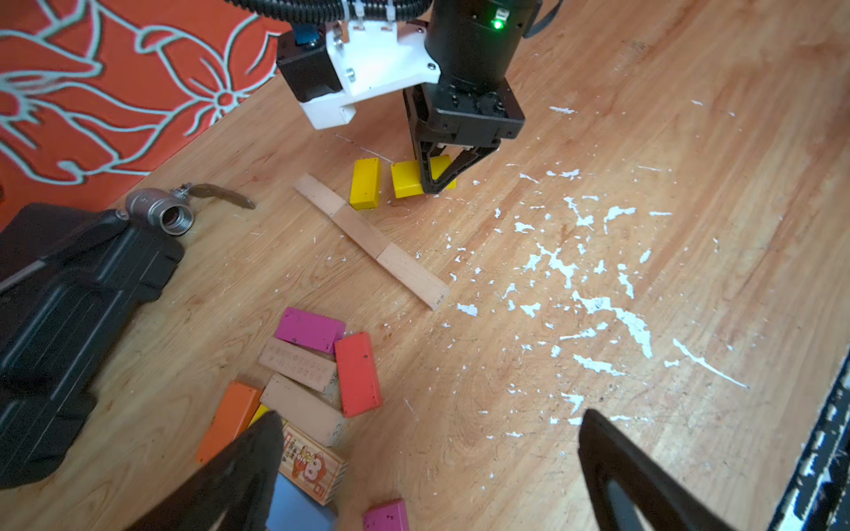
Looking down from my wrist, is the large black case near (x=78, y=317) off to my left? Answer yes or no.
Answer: yes
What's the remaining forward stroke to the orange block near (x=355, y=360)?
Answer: 131 millimetres
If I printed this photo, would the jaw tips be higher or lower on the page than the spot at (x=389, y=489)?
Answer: higher
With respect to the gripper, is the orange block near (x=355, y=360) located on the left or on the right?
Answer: left
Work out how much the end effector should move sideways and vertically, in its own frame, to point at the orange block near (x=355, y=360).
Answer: left by 65 millimetres, down by 105 millimetres
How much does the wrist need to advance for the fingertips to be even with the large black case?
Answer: 168 millimetres
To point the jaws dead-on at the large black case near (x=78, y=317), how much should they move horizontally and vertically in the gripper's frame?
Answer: left by 338 millimetres, down by 90 millimetres
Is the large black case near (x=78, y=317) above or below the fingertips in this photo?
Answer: above
